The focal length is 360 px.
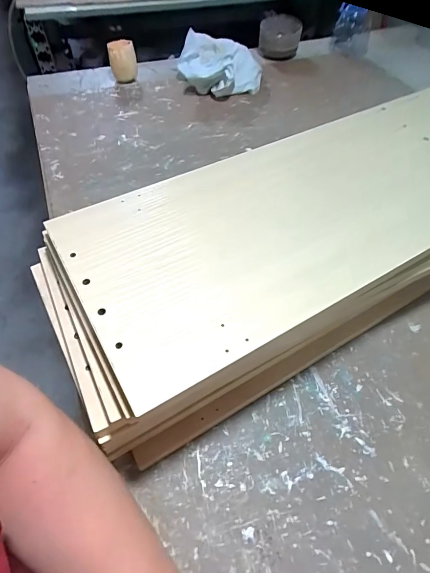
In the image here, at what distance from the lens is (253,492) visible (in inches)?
13.17

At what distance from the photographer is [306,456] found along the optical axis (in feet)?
1.16

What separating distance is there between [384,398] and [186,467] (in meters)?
0.22

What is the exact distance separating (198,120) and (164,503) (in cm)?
68.4

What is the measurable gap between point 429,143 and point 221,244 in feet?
0.96

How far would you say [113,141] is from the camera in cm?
68.2

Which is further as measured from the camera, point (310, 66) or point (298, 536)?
point (310, 66)

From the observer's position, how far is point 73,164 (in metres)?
0.63

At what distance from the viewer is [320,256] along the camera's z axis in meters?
0.29

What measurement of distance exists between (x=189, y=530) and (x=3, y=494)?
0.555 feet

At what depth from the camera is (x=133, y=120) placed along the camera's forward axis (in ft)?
2.46

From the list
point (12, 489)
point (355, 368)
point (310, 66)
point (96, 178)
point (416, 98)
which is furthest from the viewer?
point (310, 66)

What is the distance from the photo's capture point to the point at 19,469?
21.7 cm

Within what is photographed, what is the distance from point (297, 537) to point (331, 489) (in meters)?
0.05

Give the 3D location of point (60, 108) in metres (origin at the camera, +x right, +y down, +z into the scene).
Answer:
(-0.339, -0.392, 0.775)

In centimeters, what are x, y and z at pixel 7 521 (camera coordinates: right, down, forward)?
(-12.5, 14.1, 21.6)

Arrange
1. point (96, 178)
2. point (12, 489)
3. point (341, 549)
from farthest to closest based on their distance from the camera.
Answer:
point (96, 178)
point (341, 549)
point (12, 489)

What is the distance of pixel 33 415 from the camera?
0.23m

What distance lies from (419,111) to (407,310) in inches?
9.92

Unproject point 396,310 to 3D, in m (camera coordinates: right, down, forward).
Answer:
(0.226, 0.030, 0.450)

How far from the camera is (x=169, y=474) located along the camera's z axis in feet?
1.11

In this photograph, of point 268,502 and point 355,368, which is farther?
point 355,368

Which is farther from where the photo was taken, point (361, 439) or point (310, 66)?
point (310, 66)
